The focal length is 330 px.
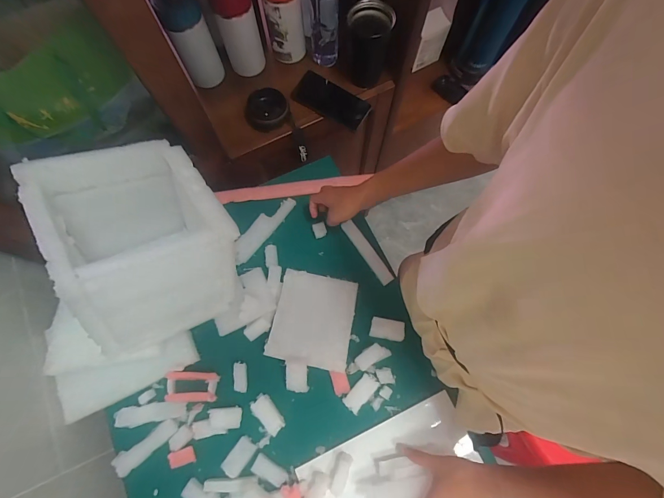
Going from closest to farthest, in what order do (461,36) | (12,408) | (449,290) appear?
(449,290), (12,408), (461,36)

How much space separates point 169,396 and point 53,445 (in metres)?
0.200

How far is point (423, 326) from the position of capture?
0.538 m

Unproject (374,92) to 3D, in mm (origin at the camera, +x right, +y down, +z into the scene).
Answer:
(94, -348, 725)

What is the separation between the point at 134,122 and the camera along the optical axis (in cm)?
61.4

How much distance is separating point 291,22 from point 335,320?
1.940 ft

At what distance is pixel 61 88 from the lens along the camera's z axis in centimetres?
47.9

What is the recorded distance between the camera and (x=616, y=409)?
0.229 metres

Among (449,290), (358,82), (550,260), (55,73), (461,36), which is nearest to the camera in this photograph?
(550,260)

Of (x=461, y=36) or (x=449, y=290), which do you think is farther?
(x=461, y=36)

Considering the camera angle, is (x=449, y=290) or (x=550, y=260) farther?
(x=449, y=290)

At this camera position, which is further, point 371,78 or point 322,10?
point 371,78

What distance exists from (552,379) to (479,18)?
2.914 feet

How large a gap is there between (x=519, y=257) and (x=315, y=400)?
1.555ft

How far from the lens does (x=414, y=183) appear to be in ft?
1.661

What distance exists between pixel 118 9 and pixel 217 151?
11.63 inches

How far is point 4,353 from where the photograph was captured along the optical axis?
1.841ft

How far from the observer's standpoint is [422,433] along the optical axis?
578 millimetres

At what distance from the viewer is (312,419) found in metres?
0.586

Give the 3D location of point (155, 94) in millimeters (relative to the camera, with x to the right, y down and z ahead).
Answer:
(-260, -228, 481)

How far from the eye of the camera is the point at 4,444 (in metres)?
0.511

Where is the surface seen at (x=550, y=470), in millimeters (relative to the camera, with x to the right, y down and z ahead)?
(272, 276, 406)

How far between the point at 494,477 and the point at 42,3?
943 mm
